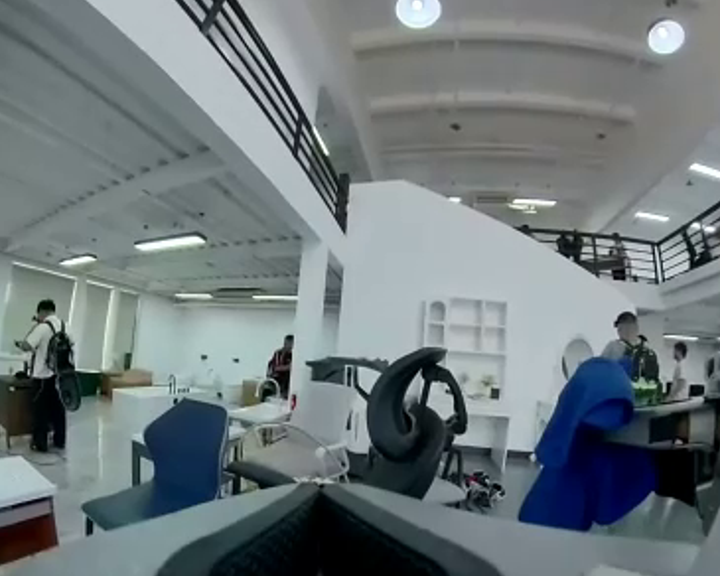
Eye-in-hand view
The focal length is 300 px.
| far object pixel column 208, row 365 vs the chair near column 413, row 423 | Pixel column 208, row 365 |
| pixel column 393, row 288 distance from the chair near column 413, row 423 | 11.2 feet |
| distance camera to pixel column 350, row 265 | 13.4 feet |
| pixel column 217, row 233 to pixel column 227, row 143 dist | 7.2 feet |
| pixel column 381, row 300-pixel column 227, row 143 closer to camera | Pixel column 227, row 143 |
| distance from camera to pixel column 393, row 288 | 12.6 feet |
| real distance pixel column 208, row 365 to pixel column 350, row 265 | 10.6 feet |
